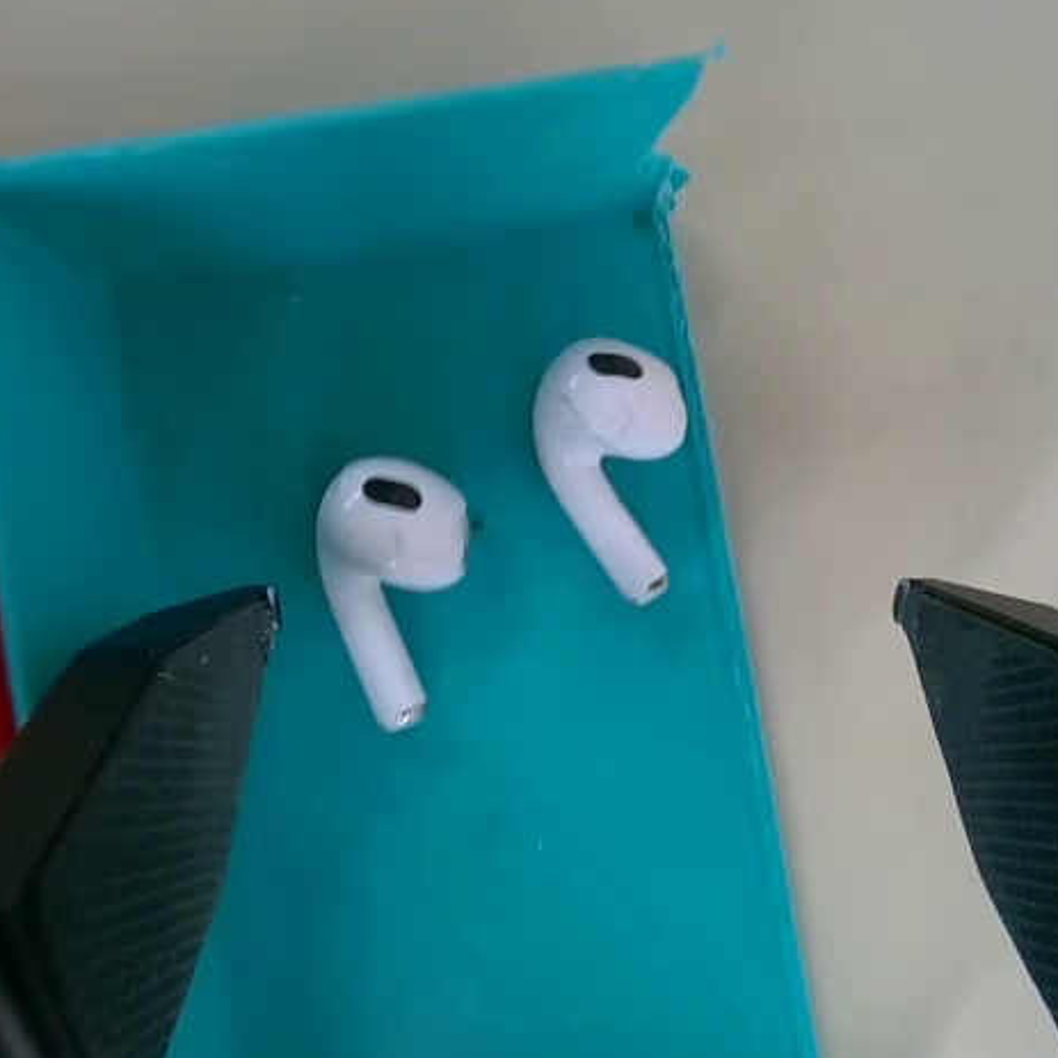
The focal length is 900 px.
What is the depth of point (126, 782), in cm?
6.4
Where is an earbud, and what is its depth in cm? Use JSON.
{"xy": [389, 517], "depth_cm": 11.9}
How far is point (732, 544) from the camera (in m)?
0.137
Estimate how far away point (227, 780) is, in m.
0.085
